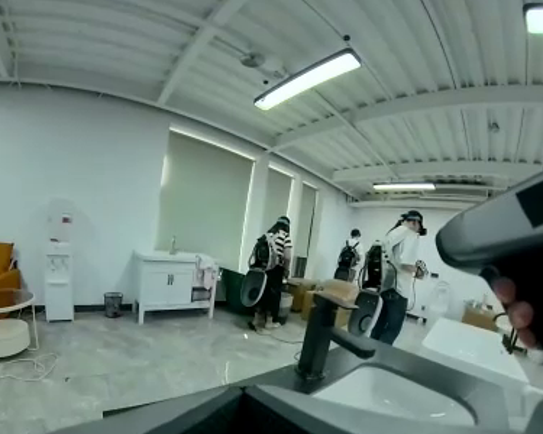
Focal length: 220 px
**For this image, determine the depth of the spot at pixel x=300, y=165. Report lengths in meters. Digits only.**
4.122

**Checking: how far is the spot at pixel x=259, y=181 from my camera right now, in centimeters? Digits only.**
378.6

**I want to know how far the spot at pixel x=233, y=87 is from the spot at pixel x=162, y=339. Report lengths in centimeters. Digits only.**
287.6

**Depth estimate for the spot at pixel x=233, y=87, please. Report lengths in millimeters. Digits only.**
2511

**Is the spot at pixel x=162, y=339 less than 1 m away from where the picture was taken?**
Nope.

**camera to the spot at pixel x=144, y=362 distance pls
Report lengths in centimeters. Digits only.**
122.2

